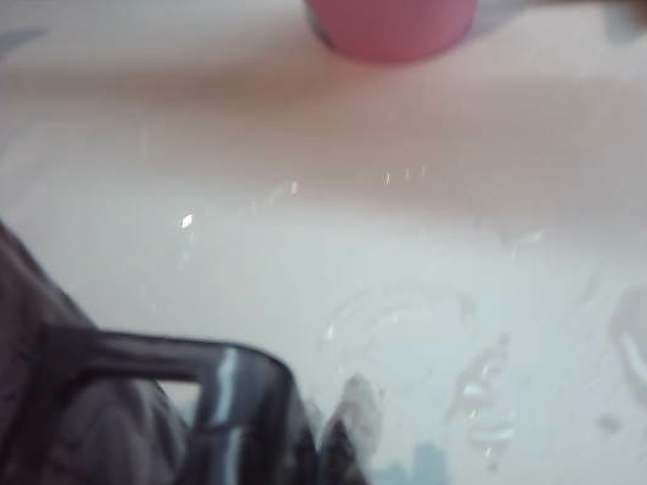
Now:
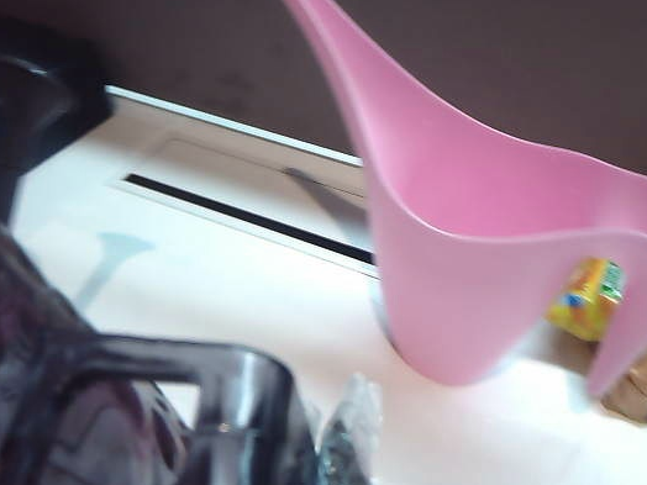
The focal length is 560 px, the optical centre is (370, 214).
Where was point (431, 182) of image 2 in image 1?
out of view
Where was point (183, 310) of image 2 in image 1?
[64, 74]
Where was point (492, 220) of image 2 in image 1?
out of view
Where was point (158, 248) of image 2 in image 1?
[52, 31]
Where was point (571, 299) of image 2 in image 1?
out of view
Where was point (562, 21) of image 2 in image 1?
out of view
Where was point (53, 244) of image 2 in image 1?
out of view
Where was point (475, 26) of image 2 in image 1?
out of view
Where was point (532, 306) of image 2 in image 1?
out of view
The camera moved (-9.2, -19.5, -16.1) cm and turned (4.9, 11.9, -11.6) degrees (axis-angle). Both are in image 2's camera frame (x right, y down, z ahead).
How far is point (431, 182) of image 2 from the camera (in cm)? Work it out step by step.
Same point in image 1: out of view, so can't triangulate
Depth by eye ≈ 41.5 cm
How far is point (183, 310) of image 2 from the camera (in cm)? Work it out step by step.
Same point in image 1: (64, 74)
Lens distortion: small
Corrected for the turn = (64, 74) rotated by (-4.9, -11.9, 11.6) degrees = (-62, 30)
Shift in y = 30 - 310 = -280 px
Pixels from centre = 30 - 214 = -184 px
Depth = (focal length × move down - pixels from centre × move ahead) / shift = (560 × (-19.5) - (-184) × (-16.1)) / (-280) = (-10920 - 2962.4) / (-280) = -13882.4 / (-280) = 49.6 cm
